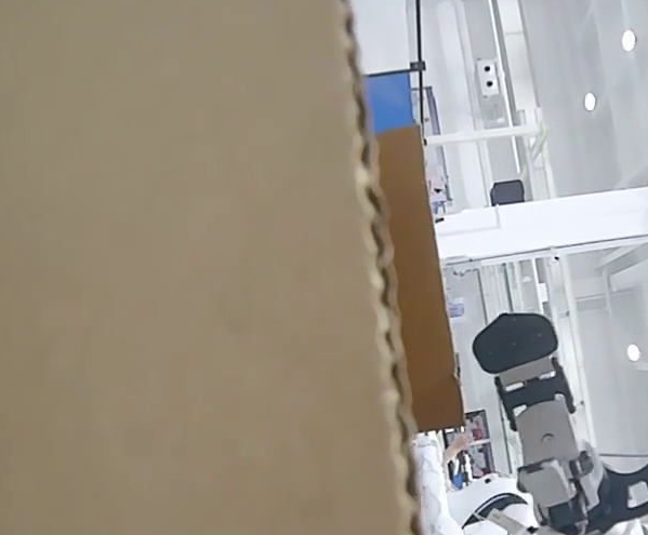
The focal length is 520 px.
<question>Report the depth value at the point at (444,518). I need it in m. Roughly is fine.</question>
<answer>The point at (444,518) sits about 1.71 meters away.</answer>
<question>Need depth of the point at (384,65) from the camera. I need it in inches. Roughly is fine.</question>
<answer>Maybe 156 inches.</answer>
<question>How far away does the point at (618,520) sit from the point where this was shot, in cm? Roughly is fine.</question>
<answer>I'd say 31 centimeters.</answer>
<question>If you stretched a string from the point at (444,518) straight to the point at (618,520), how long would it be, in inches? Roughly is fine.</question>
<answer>Looks like 62 inches.</answer>
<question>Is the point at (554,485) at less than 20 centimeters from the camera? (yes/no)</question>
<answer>No.</answer>
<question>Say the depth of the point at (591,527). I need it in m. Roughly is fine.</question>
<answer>0.32 meters, roughly.</answer>
